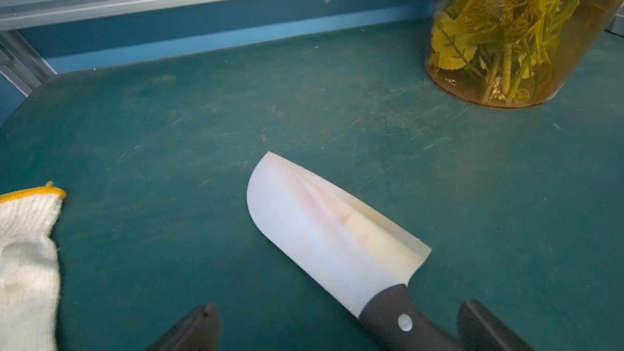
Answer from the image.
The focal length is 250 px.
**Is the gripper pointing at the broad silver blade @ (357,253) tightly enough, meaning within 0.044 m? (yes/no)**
yes

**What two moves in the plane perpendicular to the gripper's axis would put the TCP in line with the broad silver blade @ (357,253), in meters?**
To line the gripper up with the broad silver blade @ (357,253) in its own frame, it should move 0.011 m right and 0.028 m down.

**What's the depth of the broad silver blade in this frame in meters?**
In camera coordinates, the broad silver blade has a depth of 0.153 m.

